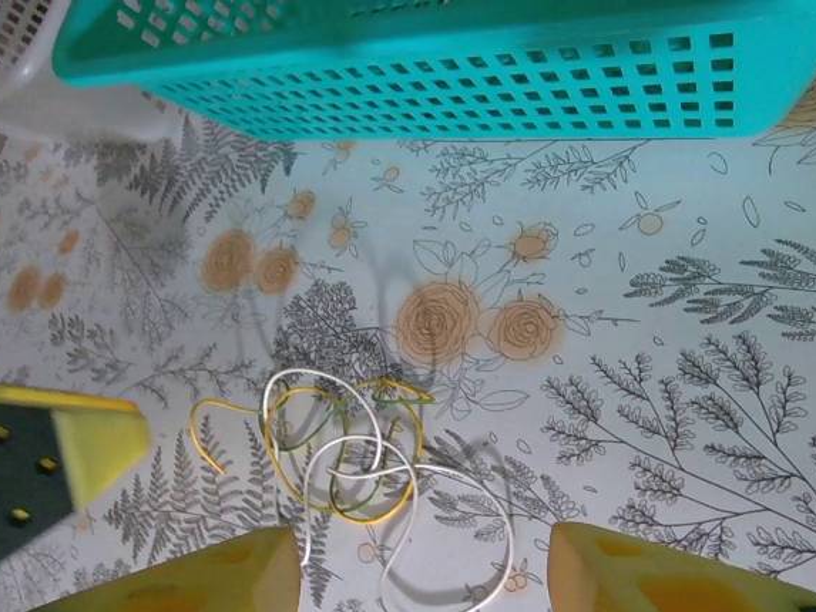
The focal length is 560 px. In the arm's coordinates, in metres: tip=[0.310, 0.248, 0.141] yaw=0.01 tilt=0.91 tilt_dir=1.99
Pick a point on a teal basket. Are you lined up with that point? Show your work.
Teal basket: pixel (541, 67)
Going straight down, the gripper lands at: (581, 551)
Gap right in the picture ≈ 0.021 m (measured in the arm's xy plane; from this camera angle, the point appears left of the landing spot)
Gap up in the picture ≈ 0.150 m
Picture right, in the arm's axes = (cos(yaw), sin(yaw)) = (cos(0.01), sin(0.01)) = (1.000, 0.010)
Picture up, in the arm's axes = (-sin(yaw), cos(yaw)) = (-0.010, 1.000)
Move = gap right · picture right + gap up · picture up = 0.021 · (1.000, 0.010) + 0.150 · (-0.010, 1.000) = (0.019, 0.150) m
Target = tip + move = (0.310, 0.248) + (0.019, 0.150) = (0.329, 0.398) m
Distance to move = √(0.019² + 0.150²) = 0.151 m
Lined up (within 0.02 m)? 0.151 ≥ 0.02, so no
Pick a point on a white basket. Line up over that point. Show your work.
White basket: pixel (9, 88)
Going straight down, the gripper lands at: (581, 551)
Gap right in the picture ≈ -0.240 m
Gap up in the picture ≈ 0.228 m
Picture right, in the arm's axes = (cos(yaw), sin(yaw)) = (cos(0.01), sin(0.01)) = (1.000, 0.010)
Picture up, in the arm's axes = (-sin(yaw), cos(yaw)) = (-0.010, 1.000)
Move = gap right · picture right + gap up · picture up = -0.240 · (1.000, 0.010) + 0.228 · (-0.010, 1.000) = (-0.242, 0.226) m
Target = tip + move = (0.310, 0.248) + (-0.242, 0.226) = (0.068, 0.474) m
Distance to move = √((-0.242)² + 0.226²) = 0.331 m
Already lined up (within 0.02 m)? 0.331 ≥ 0.02, so no
